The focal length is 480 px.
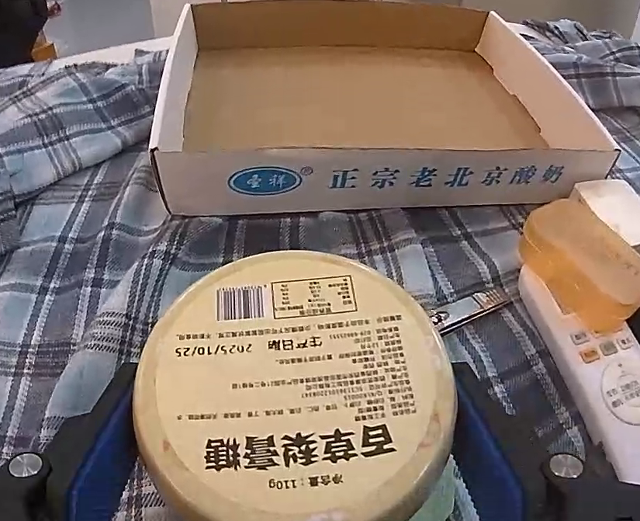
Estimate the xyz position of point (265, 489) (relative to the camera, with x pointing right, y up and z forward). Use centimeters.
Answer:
(-0.9, -4.1, 7.8)

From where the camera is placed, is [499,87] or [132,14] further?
[132,14]

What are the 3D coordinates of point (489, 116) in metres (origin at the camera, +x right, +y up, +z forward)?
(0.113, 0.094, 0.292)

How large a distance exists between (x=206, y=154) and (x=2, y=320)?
0.385 ft

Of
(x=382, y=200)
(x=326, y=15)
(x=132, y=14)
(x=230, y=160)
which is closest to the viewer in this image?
(x=230, y=160)

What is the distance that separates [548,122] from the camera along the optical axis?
27.9 centimetres

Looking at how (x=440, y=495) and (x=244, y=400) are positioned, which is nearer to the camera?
(x=244, y=400)

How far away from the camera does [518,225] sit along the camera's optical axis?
9.10 inches

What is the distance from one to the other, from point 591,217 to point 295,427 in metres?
0.168

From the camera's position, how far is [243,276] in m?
0.107

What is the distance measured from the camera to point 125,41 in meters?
2.064

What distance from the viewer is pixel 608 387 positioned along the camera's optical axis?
15.0 cm

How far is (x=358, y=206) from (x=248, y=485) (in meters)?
0.162

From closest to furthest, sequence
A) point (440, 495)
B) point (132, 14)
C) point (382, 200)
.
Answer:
point (440, 495) → point (382, 200) → point (132, 14)

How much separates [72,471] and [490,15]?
38.8 cm

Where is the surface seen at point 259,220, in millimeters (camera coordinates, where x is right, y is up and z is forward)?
(-28, 19, 223)

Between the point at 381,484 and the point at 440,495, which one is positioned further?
the point at 440,495

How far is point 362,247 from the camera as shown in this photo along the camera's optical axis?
0.698ft

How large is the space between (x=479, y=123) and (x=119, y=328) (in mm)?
242

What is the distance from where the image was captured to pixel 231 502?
7.6 cm

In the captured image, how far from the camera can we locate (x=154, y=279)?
18.6 cm

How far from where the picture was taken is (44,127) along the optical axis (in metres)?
0.242

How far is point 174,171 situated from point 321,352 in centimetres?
12.8
